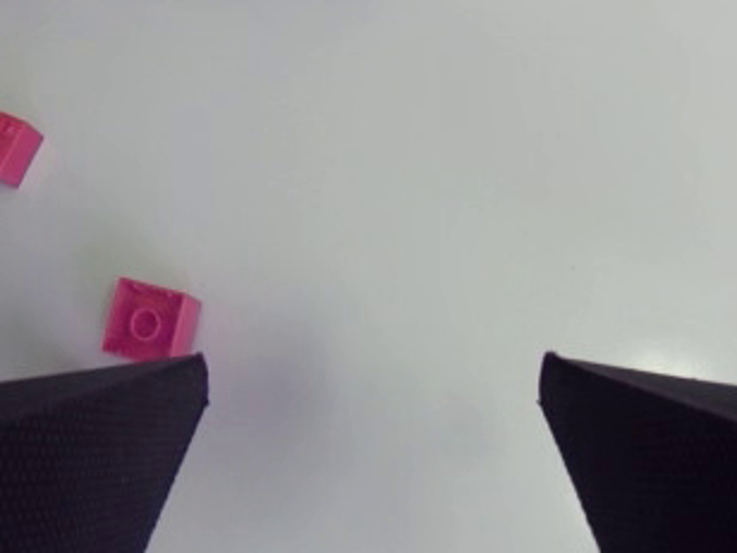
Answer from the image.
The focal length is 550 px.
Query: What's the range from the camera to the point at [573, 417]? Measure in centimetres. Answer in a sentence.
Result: The point at [573, 417] appears at a camera distance of 9.3 cm.
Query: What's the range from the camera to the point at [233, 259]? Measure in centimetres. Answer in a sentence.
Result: The point at [233, 259] appears at a camera distance of 22.9 cm.
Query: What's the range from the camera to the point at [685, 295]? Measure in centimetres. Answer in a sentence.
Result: The point at [685, 295] appears at a camera distance of 21.7 cm.
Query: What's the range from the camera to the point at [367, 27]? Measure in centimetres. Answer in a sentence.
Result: The point at [367, 27] appears at a camera distance of 25.1 cm.
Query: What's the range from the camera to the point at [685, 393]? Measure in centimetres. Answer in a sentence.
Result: The point at [685, 393] appears at a camera distance of 6.4 cm.
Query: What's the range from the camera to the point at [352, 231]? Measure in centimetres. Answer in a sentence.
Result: The point at [352, 231] appears at a camera distance of 22.9 cm.
